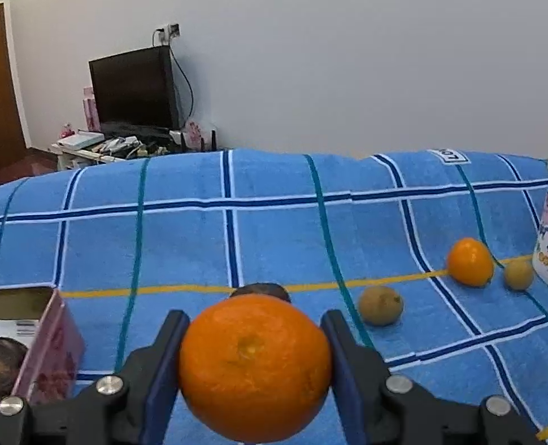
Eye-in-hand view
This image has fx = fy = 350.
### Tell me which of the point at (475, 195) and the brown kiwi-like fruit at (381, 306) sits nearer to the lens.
The brown kiwi-like fruit at (381, 306).

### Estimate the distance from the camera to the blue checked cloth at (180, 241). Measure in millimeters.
About 276 millimeters.

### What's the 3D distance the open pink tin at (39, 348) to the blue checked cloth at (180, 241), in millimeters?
About 150 millimeters.

